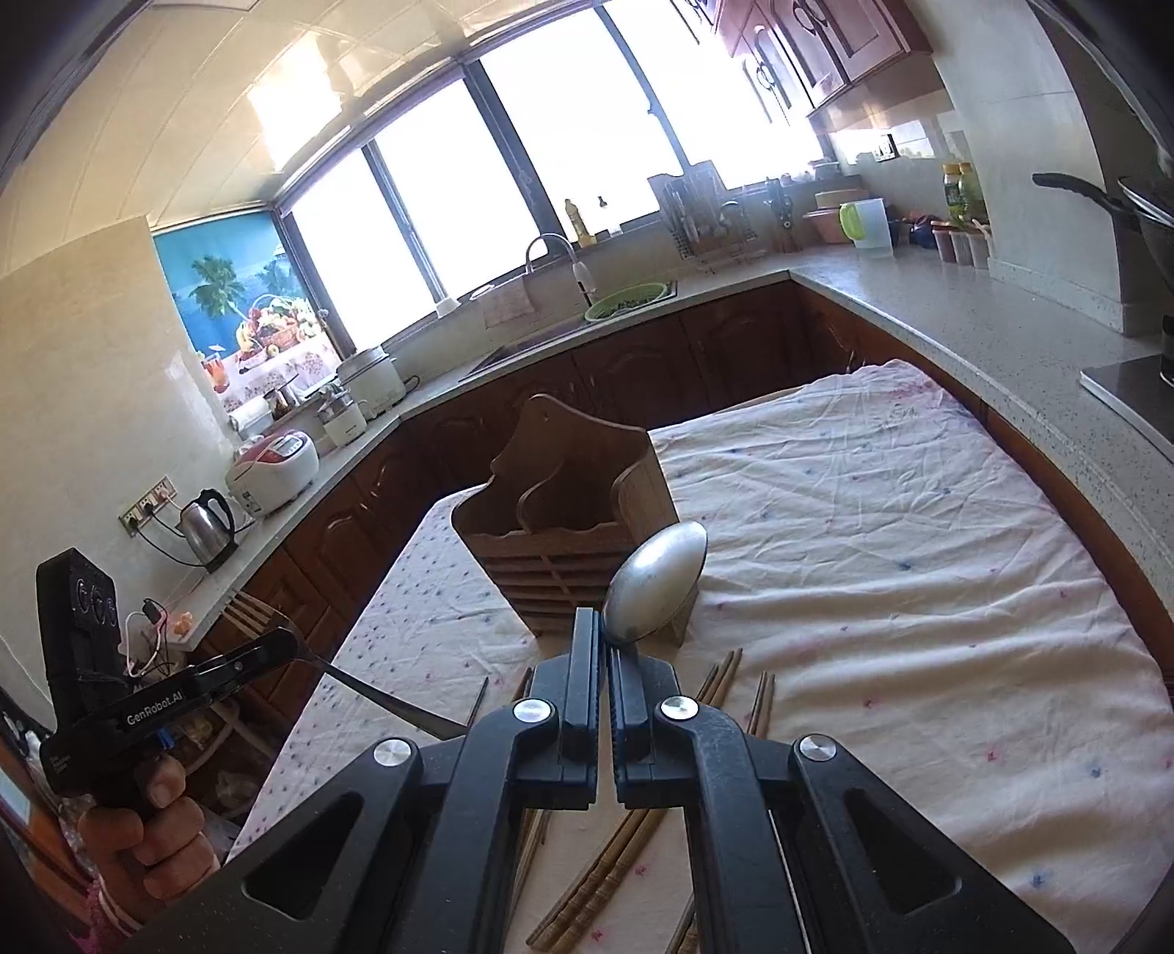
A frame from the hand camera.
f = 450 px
Set the gripper width for the spoon at (658, 577): how wide is it? -> 0.7 in
Depth-wise, the kettle or the spoon at (658, 577): which comes first? -> the spoon
longest dimension the spoon at (658, 577) -> 1.6 in
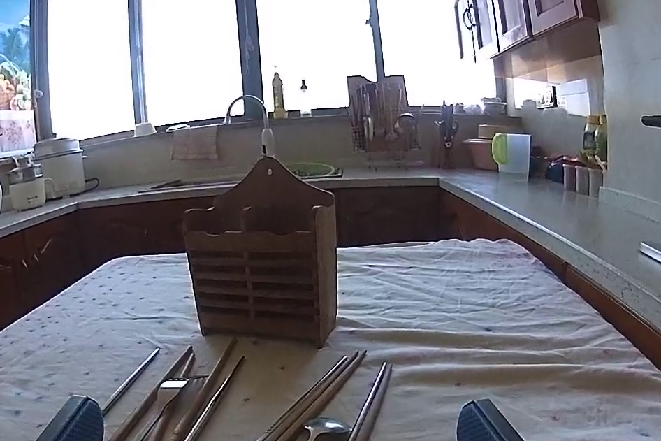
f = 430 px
Set the gripper width for the slatted wooden utensil holder: how wide is it? -> 6.1 in
